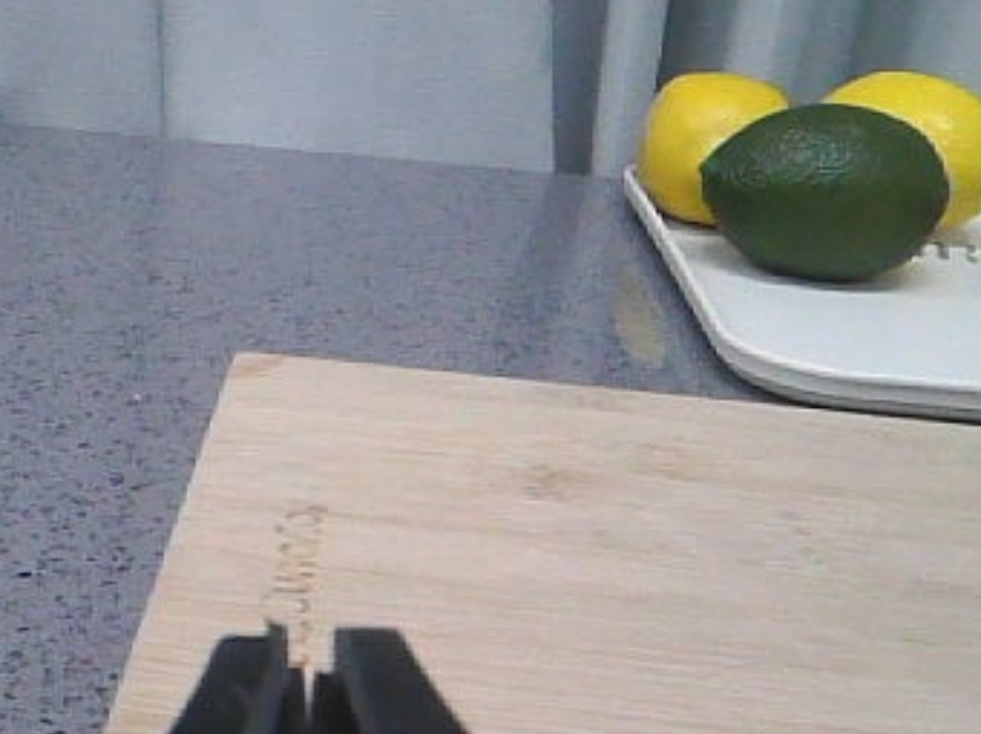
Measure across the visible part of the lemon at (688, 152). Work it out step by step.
Physical span ≈ 5.9 cm
Edge pixels: (656, 203), (736, 76)
Span in the image = sqrt((736 - 656)^2 + (203 - 76)^2) = 150 px
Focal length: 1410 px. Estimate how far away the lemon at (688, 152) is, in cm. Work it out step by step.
Distance from the camera = focal length * physical span / span in the image = 1410 * 5.9 / 150 = 55.5 cm
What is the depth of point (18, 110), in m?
0.666
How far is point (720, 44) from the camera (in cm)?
68.4
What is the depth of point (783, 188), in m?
0.503
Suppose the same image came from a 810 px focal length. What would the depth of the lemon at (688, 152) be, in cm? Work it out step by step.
Distance from the camera = focal length * physical span / span in the image = 810 * 5.9 / 150 = 31.9 cm
